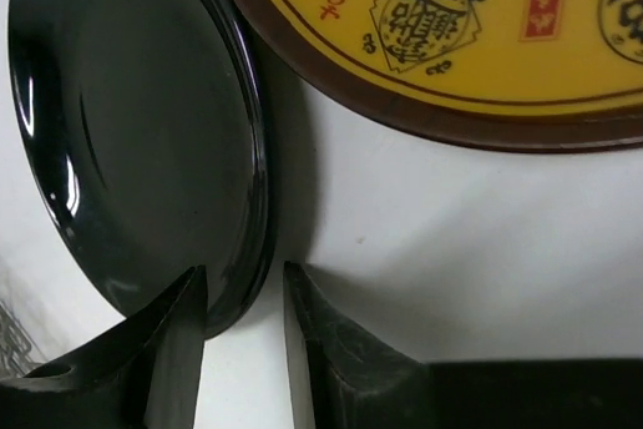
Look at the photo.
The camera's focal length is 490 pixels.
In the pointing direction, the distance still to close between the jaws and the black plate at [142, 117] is 53 millimetres.
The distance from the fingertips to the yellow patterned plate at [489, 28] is 93 millimetres.
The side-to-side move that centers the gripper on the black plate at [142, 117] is 36 millimetres left.
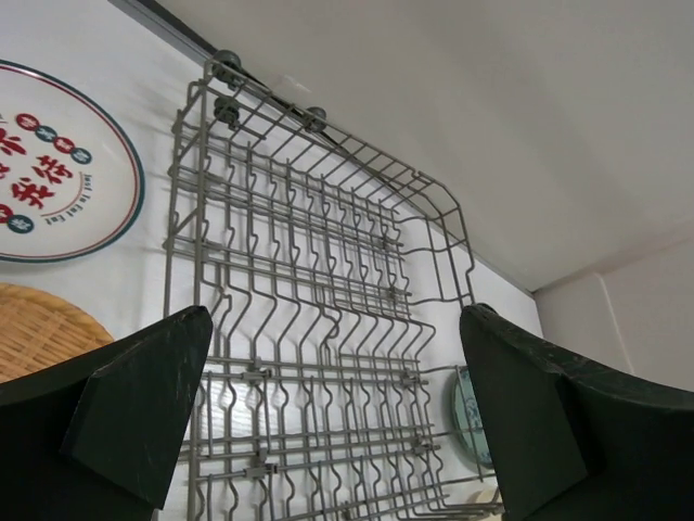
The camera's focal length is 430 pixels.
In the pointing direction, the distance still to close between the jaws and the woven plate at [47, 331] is 69 millimetres.
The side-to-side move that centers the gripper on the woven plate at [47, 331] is 205 millimetres left.
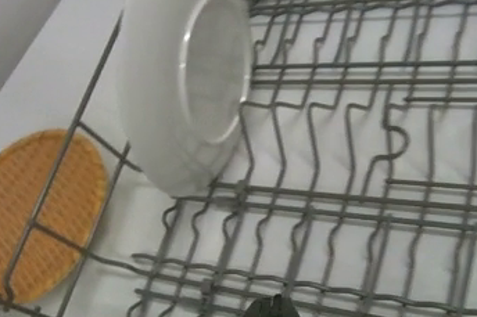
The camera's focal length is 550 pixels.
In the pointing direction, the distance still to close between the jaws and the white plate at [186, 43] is 223 millimetres.
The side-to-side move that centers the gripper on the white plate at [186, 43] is 58 millimetres left.
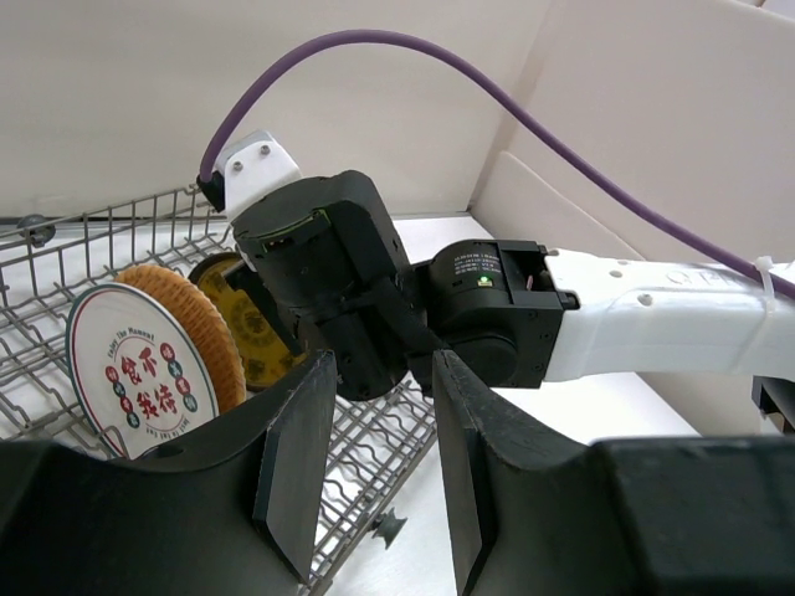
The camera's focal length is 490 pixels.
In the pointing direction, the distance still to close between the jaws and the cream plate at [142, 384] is 119 millimetres.
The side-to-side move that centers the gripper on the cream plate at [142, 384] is 206 millimetres left.
